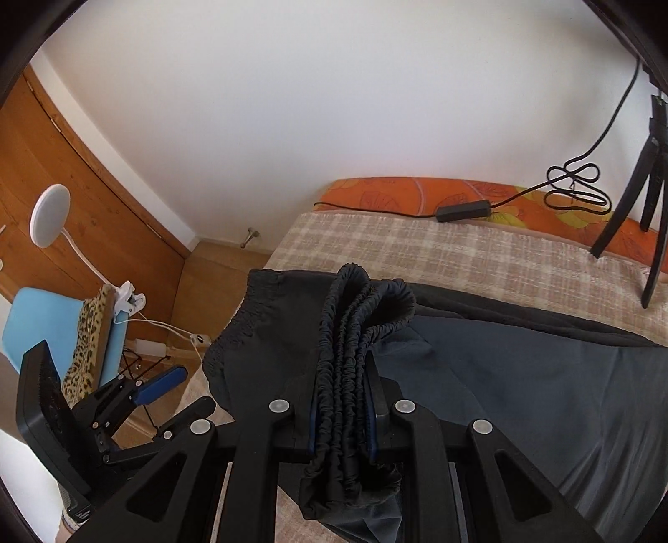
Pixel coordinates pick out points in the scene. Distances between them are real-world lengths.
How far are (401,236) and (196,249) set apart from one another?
141.3 cm

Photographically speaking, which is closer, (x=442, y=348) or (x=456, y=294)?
(x=442, y=348)

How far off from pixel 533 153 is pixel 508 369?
0.861ft

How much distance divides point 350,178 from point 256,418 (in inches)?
17.44

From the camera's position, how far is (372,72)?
0.235 meters

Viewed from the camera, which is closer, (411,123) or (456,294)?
(456,294)

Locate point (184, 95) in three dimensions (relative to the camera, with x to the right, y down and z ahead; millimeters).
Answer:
(-347, -434, 373)

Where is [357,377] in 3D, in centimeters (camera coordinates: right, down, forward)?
(0.7, 3.4, 9.6)

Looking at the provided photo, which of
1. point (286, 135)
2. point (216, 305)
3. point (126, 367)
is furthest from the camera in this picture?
point (216, 305)

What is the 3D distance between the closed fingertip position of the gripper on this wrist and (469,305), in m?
0.131

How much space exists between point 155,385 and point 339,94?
408mm

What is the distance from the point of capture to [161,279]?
1.132m

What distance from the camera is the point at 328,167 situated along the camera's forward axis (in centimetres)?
44.1

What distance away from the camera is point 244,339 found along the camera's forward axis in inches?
10.62

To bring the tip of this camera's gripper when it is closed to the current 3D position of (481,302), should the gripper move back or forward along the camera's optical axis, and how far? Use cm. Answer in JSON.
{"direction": "forward", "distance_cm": 6.5}

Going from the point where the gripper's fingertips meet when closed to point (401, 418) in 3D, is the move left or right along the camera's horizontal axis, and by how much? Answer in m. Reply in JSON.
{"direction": "right", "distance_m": 0.018}

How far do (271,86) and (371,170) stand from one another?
22.7 centimetres

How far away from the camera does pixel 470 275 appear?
0.233 m

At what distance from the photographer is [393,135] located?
31.4 centimetres

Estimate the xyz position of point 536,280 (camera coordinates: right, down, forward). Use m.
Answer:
(0.192, -0.008, 0.195)

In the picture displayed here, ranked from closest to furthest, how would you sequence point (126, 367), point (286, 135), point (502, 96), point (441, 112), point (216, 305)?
point (502, 96) < point (441, 112) < point (286, 135) < point (126, 367) < point (216, 305)

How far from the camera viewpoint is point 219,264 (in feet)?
3.754

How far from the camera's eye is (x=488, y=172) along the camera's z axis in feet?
0.927

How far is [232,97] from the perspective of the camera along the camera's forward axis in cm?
35.3

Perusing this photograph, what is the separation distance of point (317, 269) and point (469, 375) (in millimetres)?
221

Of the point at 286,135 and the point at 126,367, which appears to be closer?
the point at 286,135

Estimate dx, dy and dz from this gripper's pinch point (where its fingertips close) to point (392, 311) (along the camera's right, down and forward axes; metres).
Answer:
(0.028, -0.024, 0.007)
